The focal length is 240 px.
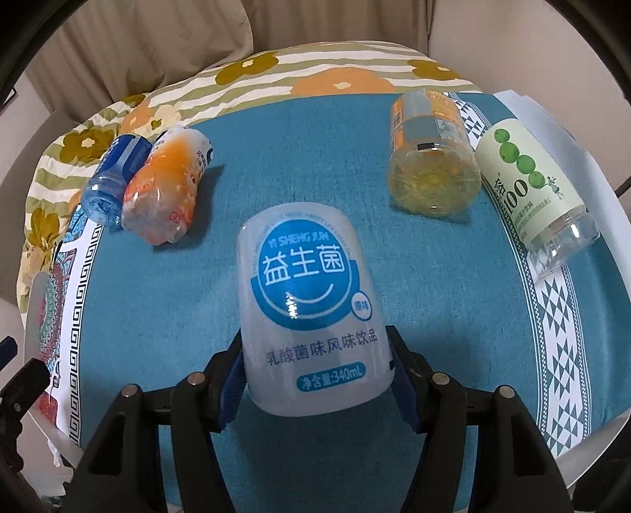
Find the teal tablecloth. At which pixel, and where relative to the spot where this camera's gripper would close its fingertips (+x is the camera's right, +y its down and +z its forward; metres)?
(276, 158), offset (-0.034, -0.130, 0.059)

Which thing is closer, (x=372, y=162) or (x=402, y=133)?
(x=402, y=133)

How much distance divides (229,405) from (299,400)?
0.97 inches

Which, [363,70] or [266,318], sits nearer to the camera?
[266,318]

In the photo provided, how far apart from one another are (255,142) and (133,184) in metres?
0.121

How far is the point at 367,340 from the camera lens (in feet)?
0.250

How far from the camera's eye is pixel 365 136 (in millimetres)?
189

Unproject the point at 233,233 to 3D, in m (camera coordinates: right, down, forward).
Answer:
(-0.059, -0.025, 0.164)

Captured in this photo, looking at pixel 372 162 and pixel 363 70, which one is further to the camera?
pixel 363 70

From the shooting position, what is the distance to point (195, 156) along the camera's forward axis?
0.156m

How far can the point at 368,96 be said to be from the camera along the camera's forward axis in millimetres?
221

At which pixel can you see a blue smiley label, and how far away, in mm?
(312, 308), 74 mm

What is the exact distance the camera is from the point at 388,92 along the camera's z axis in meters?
0.505

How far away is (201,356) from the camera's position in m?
0.132

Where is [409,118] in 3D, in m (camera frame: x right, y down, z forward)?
(0.058, -0.094, 0.122)

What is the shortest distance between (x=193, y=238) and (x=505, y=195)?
0.232 metres

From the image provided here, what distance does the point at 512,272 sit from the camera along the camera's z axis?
128 millimetres

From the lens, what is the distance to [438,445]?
4.4 cm

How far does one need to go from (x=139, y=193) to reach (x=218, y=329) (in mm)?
103
